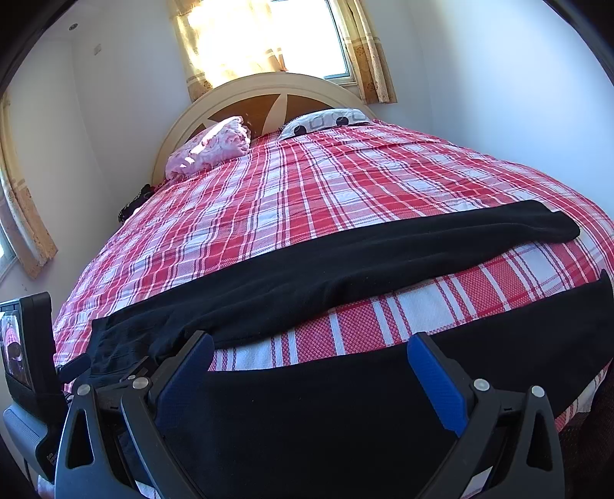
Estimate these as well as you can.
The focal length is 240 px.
The distance from the camera to the spot at column 226, row 136 is 1.127 m.
In camera coordinates, the spot at column 326, row 255 has a depth of 0.283 m.
For the spot at column 137, row 139 versus the spot at column 200, row 141, the deeper object is the spot at column 137, row 139.
The scene depth at the spot at column 381, row 212 is 0.361 m.
In the real scene, the spot at column 137, row 139 and the spot at column 143, row 156 are separated by 0.167 m, point to point.
The spot at column 454, row 135 sits 1.474 m from the camera.
Measured from the camera, the spot at column 143, row 156 is 1.437 m away.
